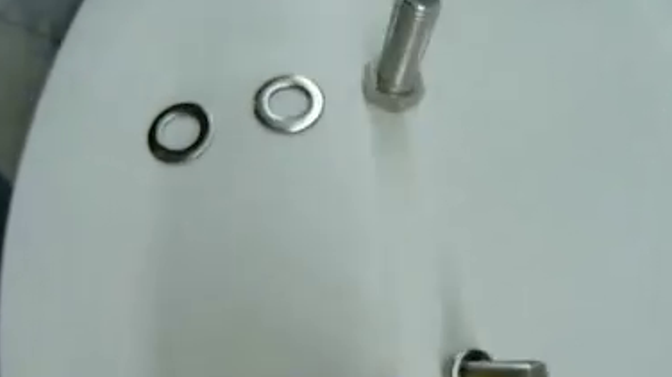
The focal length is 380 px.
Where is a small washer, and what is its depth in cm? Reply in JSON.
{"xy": [292, 81], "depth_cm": 19.0}
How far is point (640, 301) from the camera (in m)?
0.16
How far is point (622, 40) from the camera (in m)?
0.25
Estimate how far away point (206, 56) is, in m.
0.20
